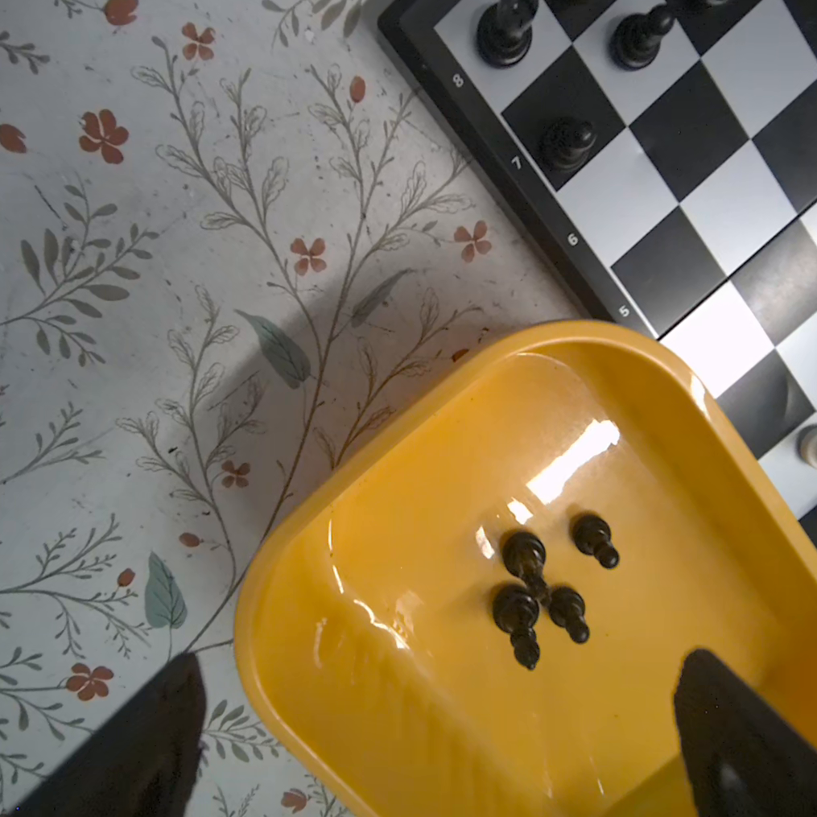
Left/right direction to push the black pawn at pixel (635,42) to the shallow yellow plastic tray at pixel (474,753): left.
Along the image's vertical axis, the black pawn at pixel (635,42) is displaced from the shallow yellow plastic tray at pixel (474,753) in this direction: up.
